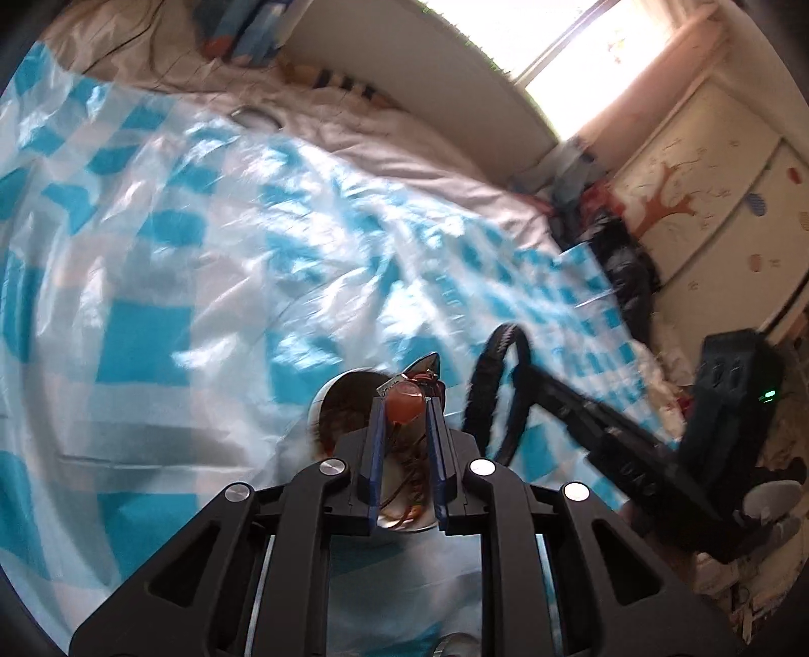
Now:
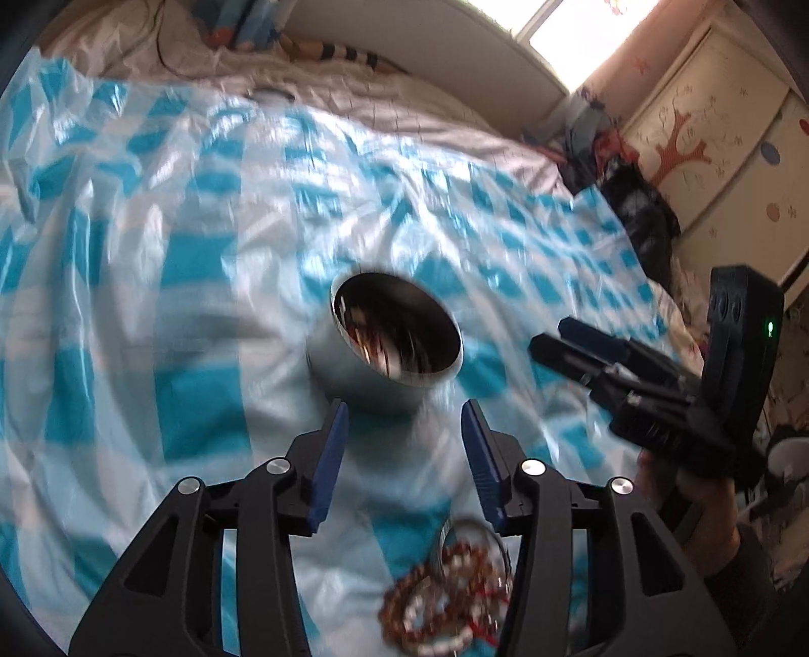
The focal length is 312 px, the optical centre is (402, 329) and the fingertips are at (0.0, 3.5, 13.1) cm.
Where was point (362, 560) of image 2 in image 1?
out of view
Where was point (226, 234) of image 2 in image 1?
[180, 305]
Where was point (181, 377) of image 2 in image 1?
[131, 503]
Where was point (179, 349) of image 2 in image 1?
[124, 467]
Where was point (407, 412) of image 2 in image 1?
[396, 544]
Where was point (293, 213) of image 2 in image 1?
[264, 275]
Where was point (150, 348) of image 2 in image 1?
[90, 462]
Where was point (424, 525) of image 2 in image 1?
[413, 649]
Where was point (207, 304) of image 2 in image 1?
[153, 409]
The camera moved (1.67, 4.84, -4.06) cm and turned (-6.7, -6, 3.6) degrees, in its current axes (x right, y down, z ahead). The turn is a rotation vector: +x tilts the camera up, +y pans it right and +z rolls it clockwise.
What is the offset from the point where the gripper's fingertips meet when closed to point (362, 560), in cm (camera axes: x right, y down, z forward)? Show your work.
In image 1: out of view, so can't triangulate
Depth by eye ≈ 13.8 cm
Right of the camera ≈ -2.2 cm
Down from the camera ≈ 12.9 cm
Offset = (right, down, depth) − fingertips = (-2.2, 12.9, 13.8) − (0.0, 3.5, 13.1) = (-2.2, 9.4, 0.7) cm
If I closed now, would that point be between the fingertips? no
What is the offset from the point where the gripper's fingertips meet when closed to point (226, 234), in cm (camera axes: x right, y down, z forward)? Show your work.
In image 1: (180, 305)
Lens distortion: too large to triangulate
Depth by eye ≈ 20.4 cm
Right of the camera ≈ -13.5 cm
Down from the camera ≈ -7.2 cm
Offset = (right, down, depth) − fingertips = (-13.5, -7.2, 20.4) − (0.0, 3.5, 13.1) = (-13.5, -10.7, 7.3) cm
If I closed now, would that point be between the fingertips? no
